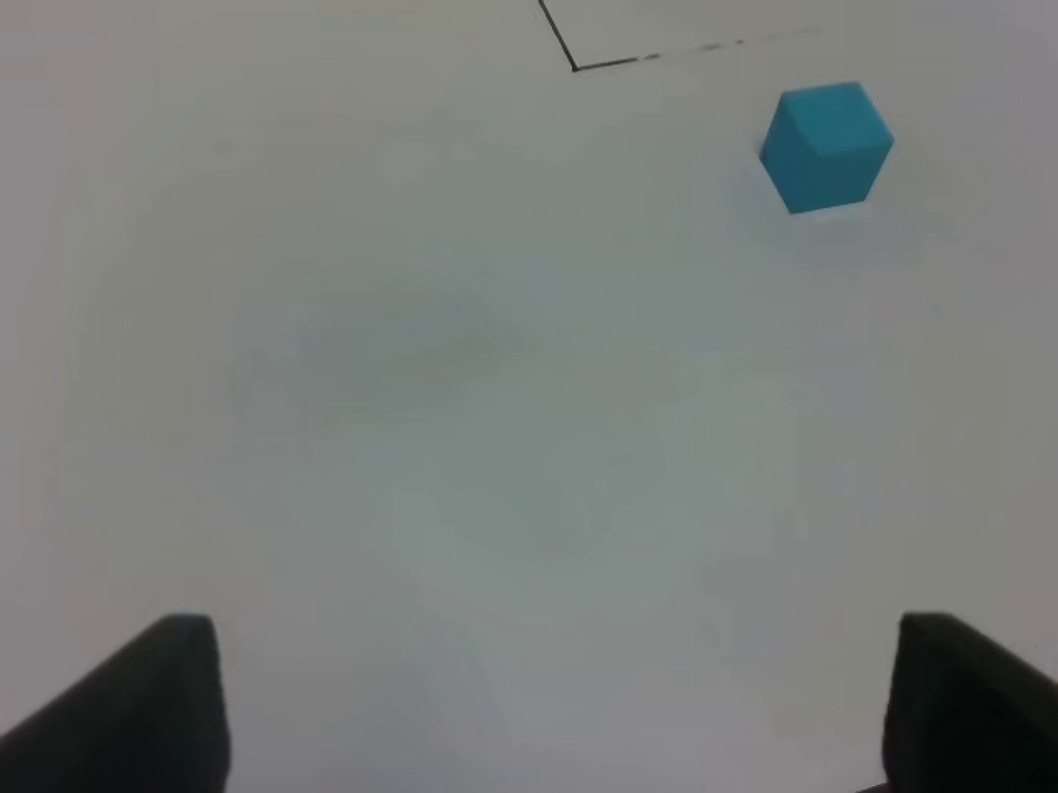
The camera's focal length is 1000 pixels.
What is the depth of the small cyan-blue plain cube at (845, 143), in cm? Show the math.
Actual size ≈ 5.8 cm
Edges: (761, 157), (892, 136)
Apparent size = √((892 − 761)² + (157 − 136)²) = 133 px
Distance = focal length × actual size ÷ apparent size = 1000 × 5.8 ÷ 133 = 43.6 cm
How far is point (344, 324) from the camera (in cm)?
40.3
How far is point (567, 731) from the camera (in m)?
0.327
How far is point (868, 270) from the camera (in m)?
0.450
